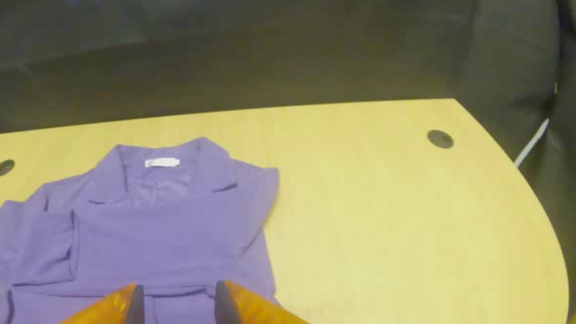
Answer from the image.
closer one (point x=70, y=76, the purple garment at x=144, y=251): The purple garment at x=144, y=251.
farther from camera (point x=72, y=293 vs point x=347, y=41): Point x=347, y=41.
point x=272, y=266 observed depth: 34 cm.
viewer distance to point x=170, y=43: 49 cm.
